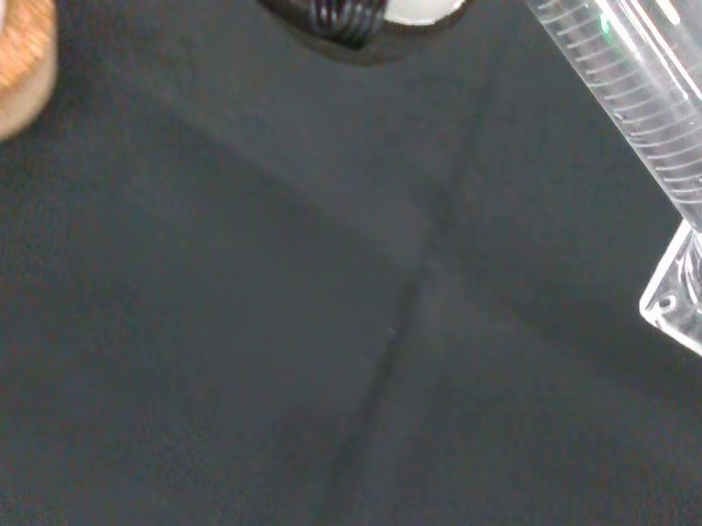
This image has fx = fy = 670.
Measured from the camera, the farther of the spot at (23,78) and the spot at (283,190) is the spot at (283,190).
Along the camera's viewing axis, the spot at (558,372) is twelve inches out.
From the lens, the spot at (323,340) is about ten inches away.
